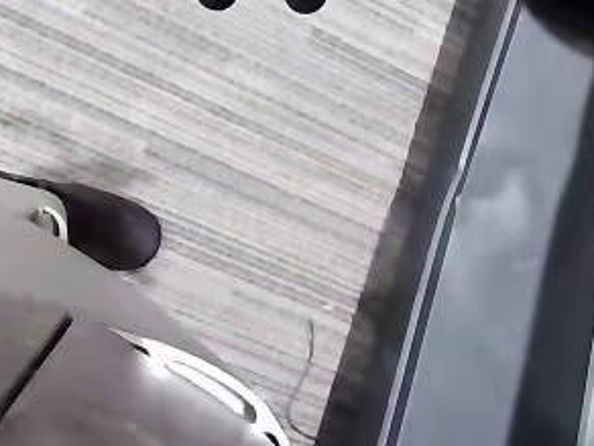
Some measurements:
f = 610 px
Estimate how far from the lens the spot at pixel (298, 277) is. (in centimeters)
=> 62.1cm
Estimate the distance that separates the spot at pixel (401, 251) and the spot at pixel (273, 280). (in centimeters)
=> 13.9cm
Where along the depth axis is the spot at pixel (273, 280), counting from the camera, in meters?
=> 0.613m
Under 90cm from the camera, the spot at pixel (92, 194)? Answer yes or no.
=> yes
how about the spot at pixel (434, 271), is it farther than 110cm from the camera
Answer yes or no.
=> no
